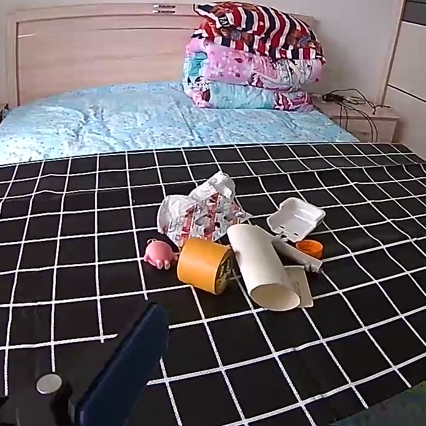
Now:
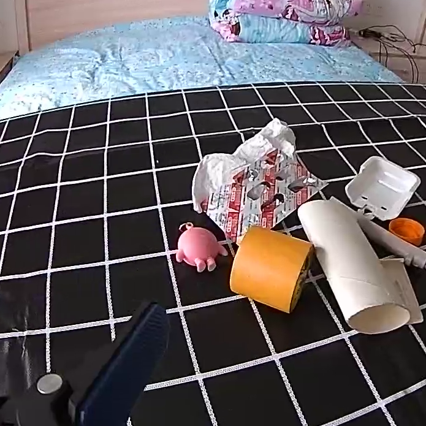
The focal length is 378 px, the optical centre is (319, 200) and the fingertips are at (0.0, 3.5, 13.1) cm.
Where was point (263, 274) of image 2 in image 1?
[196, 266]
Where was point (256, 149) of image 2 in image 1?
[204, 193]
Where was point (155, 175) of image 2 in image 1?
[132, 210]
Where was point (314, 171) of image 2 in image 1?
[247, 209]
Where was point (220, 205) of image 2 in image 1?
[176, 229]
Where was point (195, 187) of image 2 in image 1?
[159, 217]
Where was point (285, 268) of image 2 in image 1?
[210, 261]
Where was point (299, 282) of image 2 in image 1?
[222, 273]
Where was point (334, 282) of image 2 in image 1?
[245, 273]
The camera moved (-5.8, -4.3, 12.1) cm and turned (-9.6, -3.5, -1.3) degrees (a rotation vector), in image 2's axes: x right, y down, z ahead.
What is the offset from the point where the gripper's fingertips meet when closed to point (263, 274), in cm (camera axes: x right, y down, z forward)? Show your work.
In image 1: (196, 266)
Lens distortion: small
Without the rotation = (196, 266) rotated by (9.6, 3.5, 1.3) degrees = (222, 199)
Parallax in y = 199 − 274 = -75 px
Pixels from centre = 199 − 200 = -1 px
Depth = (focal length × move down − pixels from centre × move ahead) ÷ parallax = (378 × (-4.3) − (-1) × 12.1) ÷ (-75) = (-1625.4 − (-12.1)) ÷ (-75) = -1613.3 ÷ (-75) = 21.5 cm
Right of the camera ≈ -3.3 cm
Down from the camera ≈ 4.4 cm
From the fingertips = (right, down, depth) − fingertips = (-3.3, 4.4, 21.5) − (0.0, 3.5, 13.1) = (-3.3, 0.9, 8.4) cm
If I closed now, would that point be between the fingertips? no
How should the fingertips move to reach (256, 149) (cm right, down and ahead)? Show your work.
In image 1: (204, 193)
Lens distortion: too large to triangulate
Estimated depth ≈ 33.9 cm
Right of the camera ≈ -5.8 cm
Down from the camera ≈ -4.6 cm
From the fingertips = (right, down, depth) − fingertips = (-5.8, -4.6, 33.9) − (0.0, 3.5, 13.1) = (-5.8, -8.1, 20.8) cm
If I closed now, would that point be between the fingertips? no
